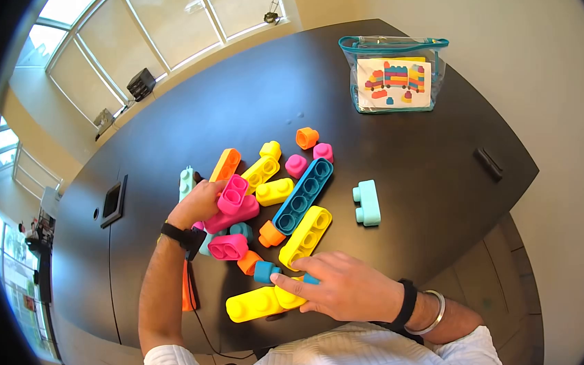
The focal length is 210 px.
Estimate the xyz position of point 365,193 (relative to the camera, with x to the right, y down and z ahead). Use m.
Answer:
(0.144, 0.021, 0.400)

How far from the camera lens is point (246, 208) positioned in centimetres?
44.3

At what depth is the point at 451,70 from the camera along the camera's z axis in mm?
501

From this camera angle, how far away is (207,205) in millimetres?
385

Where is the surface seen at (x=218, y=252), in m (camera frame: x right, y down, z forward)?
(-0.154, 0.144, 0.406)

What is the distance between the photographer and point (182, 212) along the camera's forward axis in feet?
1.107

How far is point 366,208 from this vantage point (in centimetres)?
38.8

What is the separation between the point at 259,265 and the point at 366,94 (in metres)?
0.497

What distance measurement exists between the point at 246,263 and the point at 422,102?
23.92 inches

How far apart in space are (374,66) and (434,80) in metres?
0.192

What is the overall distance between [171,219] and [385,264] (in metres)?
0.586

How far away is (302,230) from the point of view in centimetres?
39.7

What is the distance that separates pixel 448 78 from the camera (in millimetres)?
483

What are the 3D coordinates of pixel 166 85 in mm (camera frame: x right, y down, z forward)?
(-1440, -1075, 1894)

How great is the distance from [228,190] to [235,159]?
0.561 ft

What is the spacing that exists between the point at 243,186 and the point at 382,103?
42.4cm

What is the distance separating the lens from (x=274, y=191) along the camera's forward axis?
1.522ft

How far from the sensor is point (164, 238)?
30.9 cm
